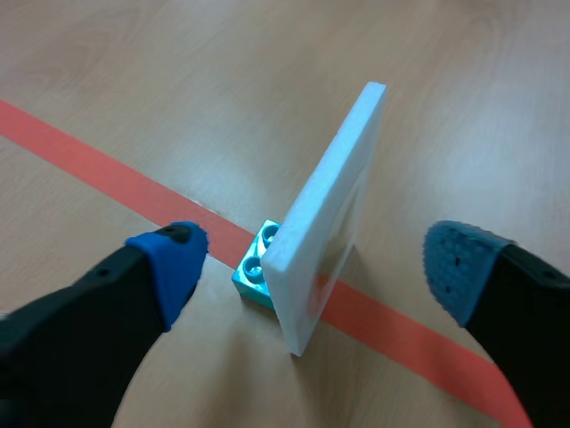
[request] Which of these is closer to the viewer: the point at (x=127, y=59) or the point at (x=267, y=348)? Answer in JSON.
[reply] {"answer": "point at (x=267, y=348)"}
[request] distance the point at (x=316, y=146) and the point at (x=127, y=59)
Give it in meters. Answer in JSON.
[reply] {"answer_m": 0.141}
[request] Range to the point at (x=476, y=332) (meters)? Answer in JSON.
[reply] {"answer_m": 0.096}
[request] How far away does the point at (x=144, y=194) sit from the point where this was shot (meters)? Answer in JSON.
[reply] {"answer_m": 0.178}
[request] Depth of the point at (x=95, y=116) from the viewer (meters)? Answer in JSON.
[reply] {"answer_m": 0.204}
[request] Checking: how far is the point at (x=267, y=348) from the point at (x=144, y=194) (meters)? Answer in JSON.
[reply] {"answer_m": 0.099}
[request] Of the two, the point at (x=316, y=146) and the point at (x=501, y=39), which one is farther back? Answer in JSON.
[reply] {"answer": "point at (x=501, y=39)"}
